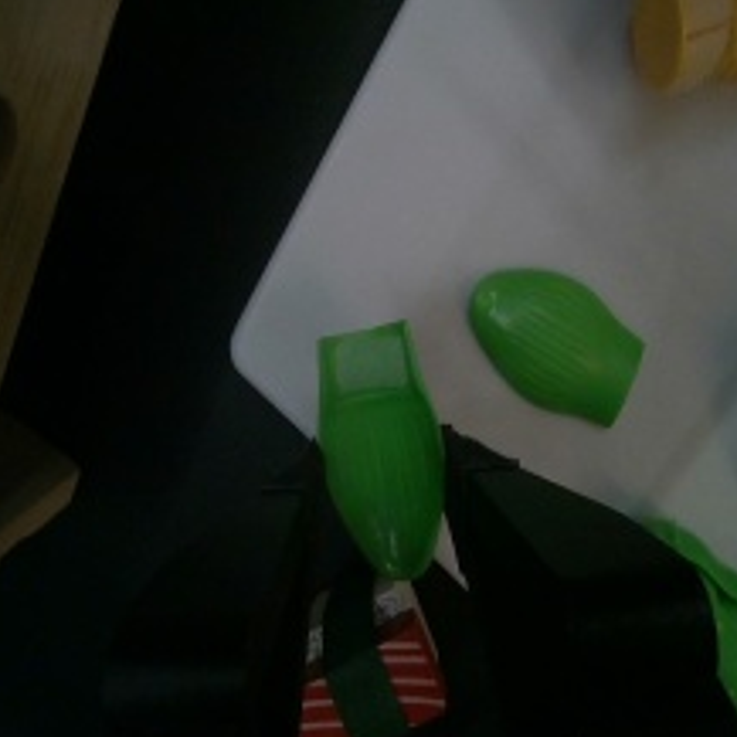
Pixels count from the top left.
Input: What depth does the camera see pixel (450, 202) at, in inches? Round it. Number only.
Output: 7
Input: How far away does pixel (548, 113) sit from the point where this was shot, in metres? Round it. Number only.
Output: 0.16
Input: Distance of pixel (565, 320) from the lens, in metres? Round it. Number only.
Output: 0.16
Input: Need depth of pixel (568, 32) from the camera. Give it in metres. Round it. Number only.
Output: 0.16
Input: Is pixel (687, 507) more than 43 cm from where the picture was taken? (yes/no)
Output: No.
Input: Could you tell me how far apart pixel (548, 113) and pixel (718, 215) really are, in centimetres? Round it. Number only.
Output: 6
